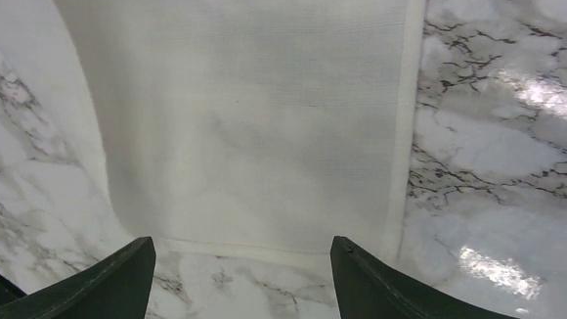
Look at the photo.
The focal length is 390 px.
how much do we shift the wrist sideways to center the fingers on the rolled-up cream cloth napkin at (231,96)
left 9 mm
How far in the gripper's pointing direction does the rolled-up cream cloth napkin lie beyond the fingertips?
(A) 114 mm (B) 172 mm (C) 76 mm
(A)
